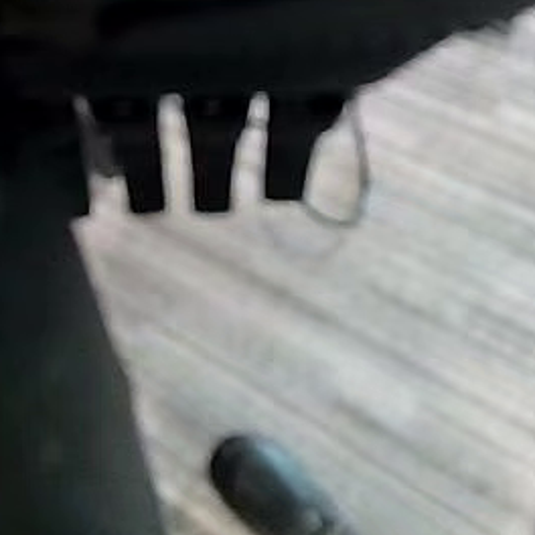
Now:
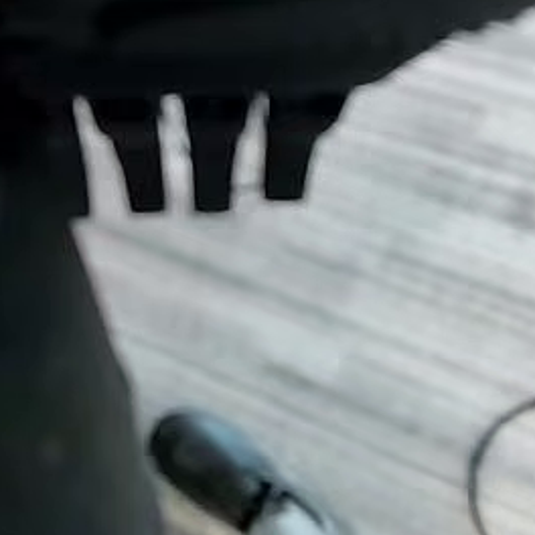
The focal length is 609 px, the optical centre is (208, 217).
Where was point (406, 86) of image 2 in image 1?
[512, 143]
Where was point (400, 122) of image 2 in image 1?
[502, 178]
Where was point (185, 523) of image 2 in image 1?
out of view
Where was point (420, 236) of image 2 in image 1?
[511, 294]
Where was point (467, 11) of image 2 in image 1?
on the gripper
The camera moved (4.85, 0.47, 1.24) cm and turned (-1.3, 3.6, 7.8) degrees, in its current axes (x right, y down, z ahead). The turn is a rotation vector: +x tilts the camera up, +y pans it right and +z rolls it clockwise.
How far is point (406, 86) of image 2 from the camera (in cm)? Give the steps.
Same point in image 1: (512, 143)
Lens distortion: small
Corrected for the turn = (512, 143) rotated by (1.3, -3.6, -7.8) degrees = (453, 94)
Disparity in x = 453 − 406 = 47 px
Pixels from centre = 453 − 208 = 245 px
Depth = (focal length × move right − pixels from centre × move ahead) / disparity = (609 × 4.85 − 245 × 1.24) / 47 = (2953.65 − 303.8) / 47 = 2649.85 / 47 = 56.4 cm
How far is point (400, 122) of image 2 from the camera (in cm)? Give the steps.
Same point in image 1: (502, 178)
Lens distortion: small
Corrected for the turn = (502, 178) rotated by (1.3, -3.6, -7.8) degrees = (448, 129)
Disparity in x = 448 − 400 = 48 px
Pixels from centre = 448 − 208 = 240 px
Depth = (focal length × move right − pixels from centre × move ahead) / disparity = (609 × 4.85 − 240 × 1.24) / 48 = (2953.65 − 297.6) / 48 = 2656.05 / 48 = 55.3 cm
